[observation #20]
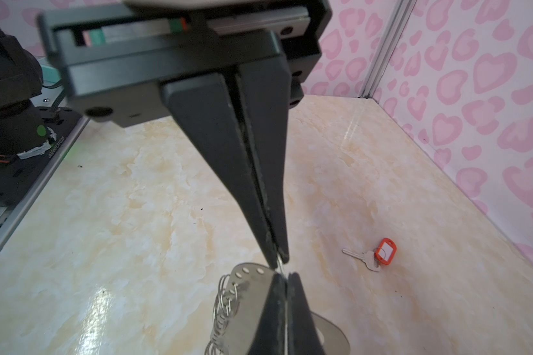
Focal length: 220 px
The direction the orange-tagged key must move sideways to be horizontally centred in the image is left.
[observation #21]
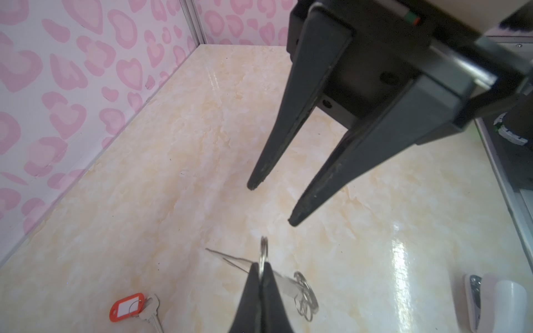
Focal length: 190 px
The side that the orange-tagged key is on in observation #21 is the left.
